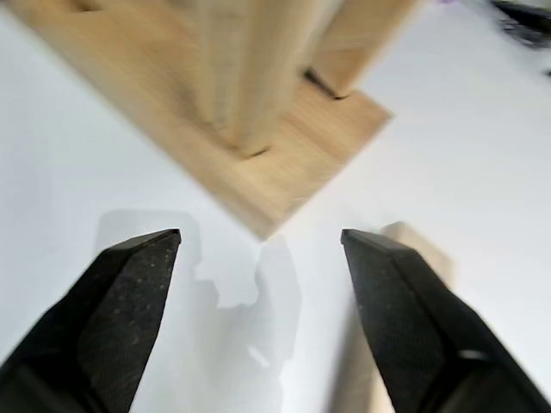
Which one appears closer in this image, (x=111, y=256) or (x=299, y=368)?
(x=111, y=256)

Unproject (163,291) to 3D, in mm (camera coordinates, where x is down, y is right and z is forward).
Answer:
(24, -36, 88)

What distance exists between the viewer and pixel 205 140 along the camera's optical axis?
13.3cm

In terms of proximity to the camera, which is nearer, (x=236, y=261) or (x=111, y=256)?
(x=111, y=256)

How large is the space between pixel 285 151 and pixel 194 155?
0.049 m

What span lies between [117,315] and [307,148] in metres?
0.124

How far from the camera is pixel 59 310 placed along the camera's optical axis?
5.6 cm

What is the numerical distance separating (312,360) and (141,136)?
15.2 cm

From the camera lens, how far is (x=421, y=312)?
0.187 feet

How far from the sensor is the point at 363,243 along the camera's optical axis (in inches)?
3.29

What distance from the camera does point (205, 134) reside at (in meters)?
0.134

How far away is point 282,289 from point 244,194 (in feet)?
0.172

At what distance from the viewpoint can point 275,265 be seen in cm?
14.0

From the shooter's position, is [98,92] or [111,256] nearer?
[111,256]

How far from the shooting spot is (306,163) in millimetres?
145

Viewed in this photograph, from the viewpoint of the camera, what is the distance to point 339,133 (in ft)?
0.541

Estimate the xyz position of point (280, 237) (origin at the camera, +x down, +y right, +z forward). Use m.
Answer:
(0.009, 0.005, 0.147)

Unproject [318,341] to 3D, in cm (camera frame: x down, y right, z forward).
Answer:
(5.9, 2.3, 12.8)

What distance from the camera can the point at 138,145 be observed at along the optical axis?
0.150 metres

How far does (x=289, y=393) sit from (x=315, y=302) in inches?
1.66
